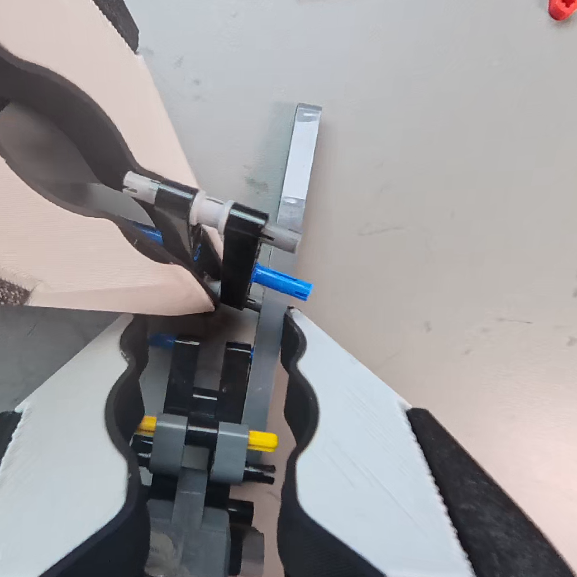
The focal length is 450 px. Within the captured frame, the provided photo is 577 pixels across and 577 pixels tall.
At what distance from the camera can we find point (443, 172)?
17.2 cm

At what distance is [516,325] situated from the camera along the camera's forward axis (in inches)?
6.77

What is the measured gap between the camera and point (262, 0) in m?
0.17

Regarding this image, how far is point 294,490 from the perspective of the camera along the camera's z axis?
72 mm

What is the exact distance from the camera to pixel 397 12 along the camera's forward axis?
17.4 cm

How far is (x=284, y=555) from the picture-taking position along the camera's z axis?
72mm

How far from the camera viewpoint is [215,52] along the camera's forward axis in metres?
0.16

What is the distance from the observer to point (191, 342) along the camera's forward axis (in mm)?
132

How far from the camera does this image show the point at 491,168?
17.5 cm
